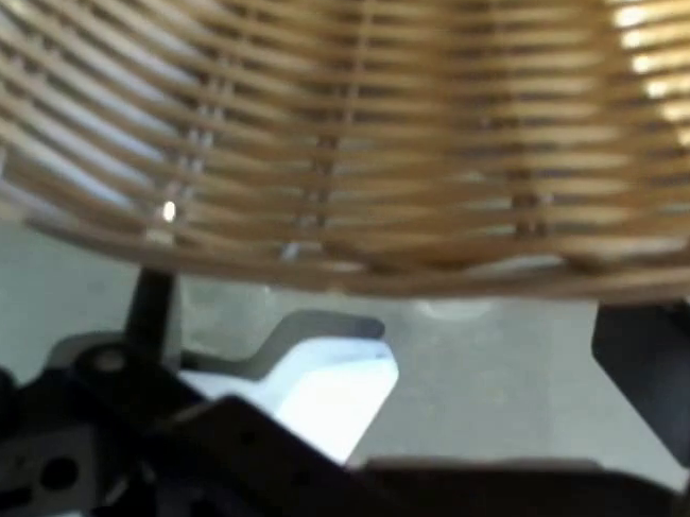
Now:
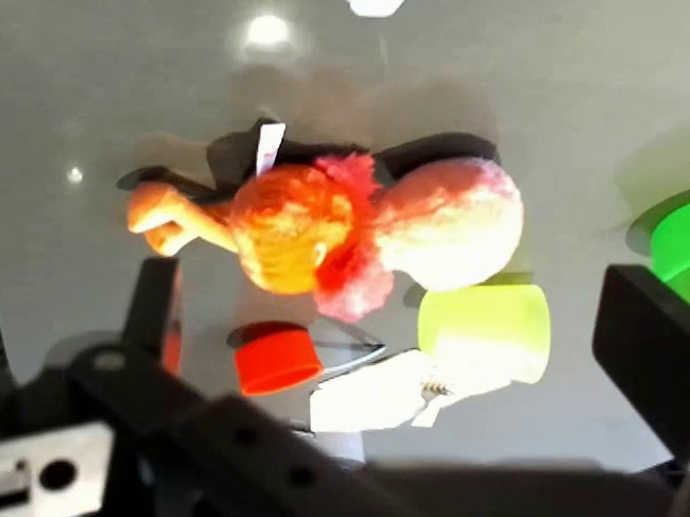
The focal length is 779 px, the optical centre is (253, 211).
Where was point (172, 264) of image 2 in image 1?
moved
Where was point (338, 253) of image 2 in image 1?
out of view
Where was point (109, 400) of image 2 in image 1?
on the gripper
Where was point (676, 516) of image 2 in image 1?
on the gripper
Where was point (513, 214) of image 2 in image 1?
out of view
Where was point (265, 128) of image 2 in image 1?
out of view
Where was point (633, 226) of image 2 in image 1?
out of view
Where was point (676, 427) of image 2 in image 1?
on the gripper
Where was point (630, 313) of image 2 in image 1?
on the gripper
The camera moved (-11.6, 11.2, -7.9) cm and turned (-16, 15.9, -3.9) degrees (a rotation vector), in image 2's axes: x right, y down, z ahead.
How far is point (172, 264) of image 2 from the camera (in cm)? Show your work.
Same point in image 1: it moved, so can't triangulate
Depth ≈ 14.7 cm
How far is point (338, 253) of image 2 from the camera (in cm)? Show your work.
Same point in image 1: out of view, so can't triangulate
Depth ≈ 43.6 cm
